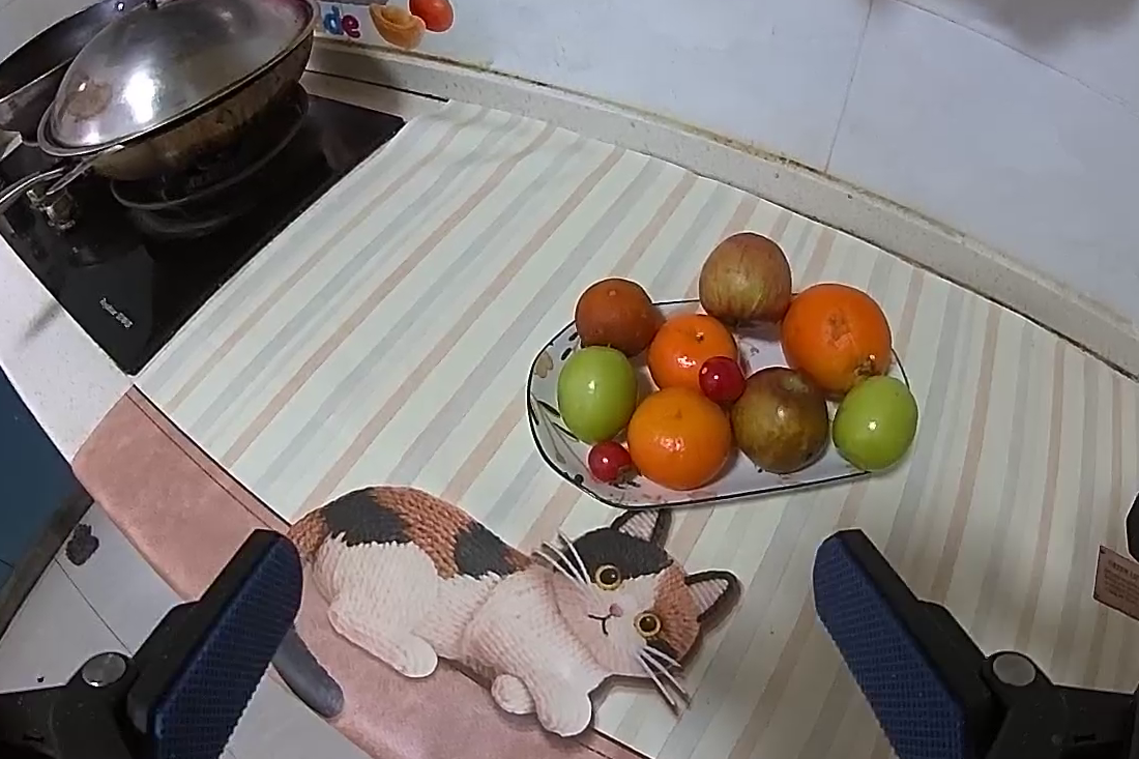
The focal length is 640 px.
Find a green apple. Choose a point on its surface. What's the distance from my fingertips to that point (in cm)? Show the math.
Where the fingertips would meet: pixel (553, 514), depth ≈ 13.1 cm
Green apple: pixel (599, 378), depth ≈ 39.5 cm
Ahead = object depth - fingertip depth = 39.5 - 13.1 = 26.4 cm
Right of the fingertips ≈ 2.8 cm
Down from the fingertips ≈ -1.7 cm
Distance = sqrt(ahead^2 + right^2 + down^2) = sqrt(26.4^2 + 2.8^2 + (-1.7)^2) = 26.6 cm
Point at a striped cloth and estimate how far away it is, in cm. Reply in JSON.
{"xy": [374, 345], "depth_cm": 48.7}
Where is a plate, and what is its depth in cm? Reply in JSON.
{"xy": [563, 453], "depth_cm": 40.7}
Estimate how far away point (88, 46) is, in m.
0.459
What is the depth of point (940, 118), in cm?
43.1
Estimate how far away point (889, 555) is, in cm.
37.0
